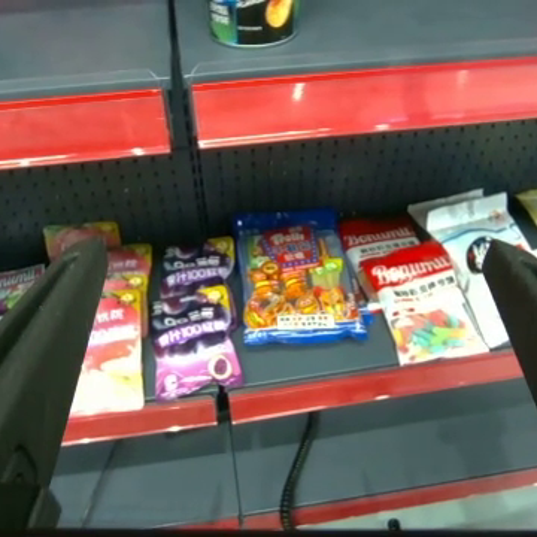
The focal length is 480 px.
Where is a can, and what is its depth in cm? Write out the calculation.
Location: (251, 23)
Edge pixels: (211, 23), (296, 23)
Size in the image = 296 - 211 = 85 px
True size ≈ 6.0 cm
Depth = focal length × true size / size in the image = 480 × 6.0 / 85 = 33.9 cm
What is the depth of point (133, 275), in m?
0.711
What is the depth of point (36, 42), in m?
0.342
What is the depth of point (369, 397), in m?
0.656
